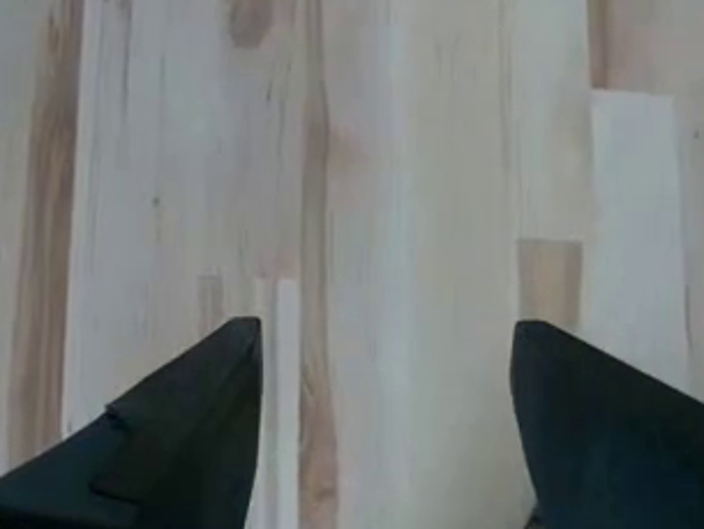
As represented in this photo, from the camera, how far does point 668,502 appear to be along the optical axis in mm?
70

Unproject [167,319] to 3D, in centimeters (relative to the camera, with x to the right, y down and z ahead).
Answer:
(-7.1, 2.1, 28.5)

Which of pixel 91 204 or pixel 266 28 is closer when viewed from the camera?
pixel 91 204

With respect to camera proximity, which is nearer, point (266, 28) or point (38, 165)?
point (38, 165)

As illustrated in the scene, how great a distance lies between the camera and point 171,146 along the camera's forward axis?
28.9 centimetres

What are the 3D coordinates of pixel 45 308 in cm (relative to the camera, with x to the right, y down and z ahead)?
(-11.4, 1.6, 27.4)

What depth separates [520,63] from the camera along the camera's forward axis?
0.329 m

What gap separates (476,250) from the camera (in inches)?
12.54

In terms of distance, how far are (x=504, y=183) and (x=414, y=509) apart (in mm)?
140

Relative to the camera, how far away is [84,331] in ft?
0.909

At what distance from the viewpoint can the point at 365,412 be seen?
30.3cm

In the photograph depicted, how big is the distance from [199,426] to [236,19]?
0.841 ft

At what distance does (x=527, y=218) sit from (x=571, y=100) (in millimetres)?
59

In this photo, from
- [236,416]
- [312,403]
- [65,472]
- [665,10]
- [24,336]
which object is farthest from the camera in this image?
[665,10]

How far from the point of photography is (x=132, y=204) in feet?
0.933

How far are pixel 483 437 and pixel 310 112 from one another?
152mm

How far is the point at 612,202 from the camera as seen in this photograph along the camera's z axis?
336 millimetres

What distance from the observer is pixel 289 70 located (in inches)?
11.94

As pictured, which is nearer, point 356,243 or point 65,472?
point 65,472

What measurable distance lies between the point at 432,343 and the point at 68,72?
0.180m

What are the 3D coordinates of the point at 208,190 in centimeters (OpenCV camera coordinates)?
(-5.6, -2.9, 29.2)

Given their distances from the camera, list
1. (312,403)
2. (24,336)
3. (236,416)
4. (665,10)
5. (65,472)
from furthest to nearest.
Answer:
1. (665,10)
2. (312,403)
3. (24,336)
4. (236,416)
5. (65,472)

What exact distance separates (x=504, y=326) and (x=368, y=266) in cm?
6.4
